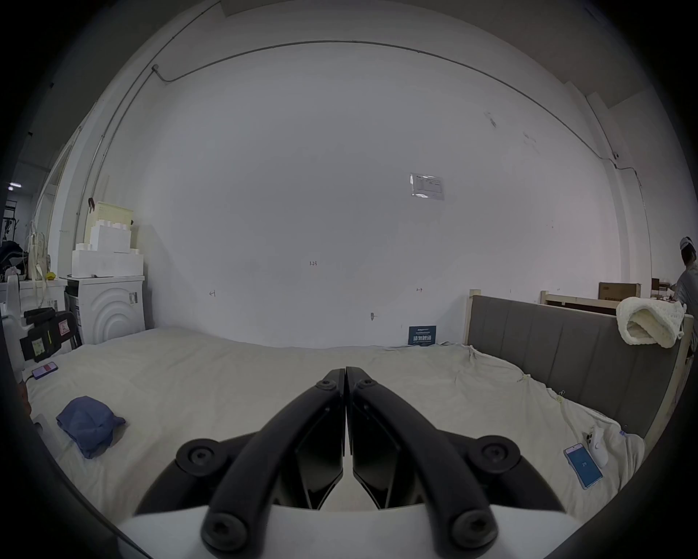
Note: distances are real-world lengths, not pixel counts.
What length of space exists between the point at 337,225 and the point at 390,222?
30.5 cm

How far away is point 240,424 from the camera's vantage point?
0.403 meters

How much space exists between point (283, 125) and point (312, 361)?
4.775ft

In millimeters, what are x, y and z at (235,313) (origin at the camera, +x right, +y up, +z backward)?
(-686, -200, -1110)

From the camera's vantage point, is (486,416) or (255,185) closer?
(486,416)

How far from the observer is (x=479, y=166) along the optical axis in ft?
3.787

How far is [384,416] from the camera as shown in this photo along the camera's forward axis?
6.3cm

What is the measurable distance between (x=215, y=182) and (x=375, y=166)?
104.9 cm

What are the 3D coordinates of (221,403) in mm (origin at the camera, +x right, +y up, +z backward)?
(-383, -369, -467)

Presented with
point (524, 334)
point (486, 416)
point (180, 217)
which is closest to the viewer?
point (486, 416)

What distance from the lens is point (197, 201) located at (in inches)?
42.63

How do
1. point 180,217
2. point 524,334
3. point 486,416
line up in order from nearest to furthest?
point 486,416 → point 524,334 → point 180,217

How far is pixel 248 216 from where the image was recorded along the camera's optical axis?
1.103 metres

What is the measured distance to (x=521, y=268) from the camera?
1.184 meters

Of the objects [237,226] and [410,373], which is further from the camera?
[237,226]

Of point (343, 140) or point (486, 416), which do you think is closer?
point (486, 416)

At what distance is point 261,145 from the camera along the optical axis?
109.2 cm

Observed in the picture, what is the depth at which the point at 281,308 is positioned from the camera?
3.678ft

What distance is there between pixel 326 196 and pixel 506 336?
3.855 ft

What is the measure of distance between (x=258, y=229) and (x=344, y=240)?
50.6 centimetres

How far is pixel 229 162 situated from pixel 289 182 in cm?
49.0

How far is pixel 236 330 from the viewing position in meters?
1.111

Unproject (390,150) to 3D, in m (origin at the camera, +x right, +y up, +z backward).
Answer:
(0.261, 0.823, -1.129)
